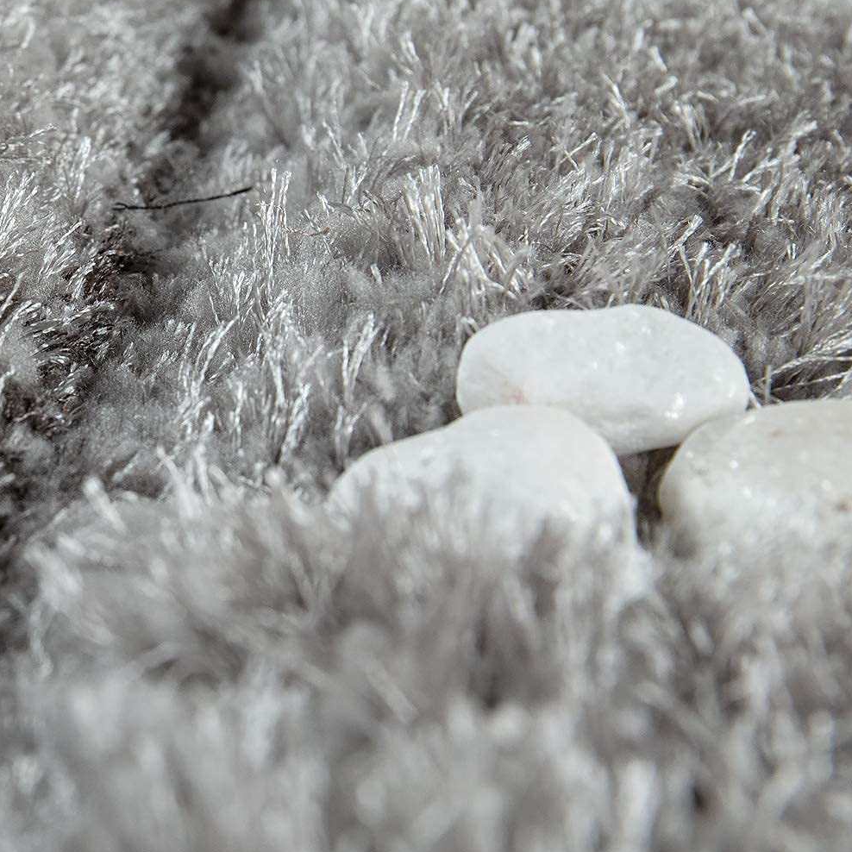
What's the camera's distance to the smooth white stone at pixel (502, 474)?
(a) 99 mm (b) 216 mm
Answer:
(b) 216 mm
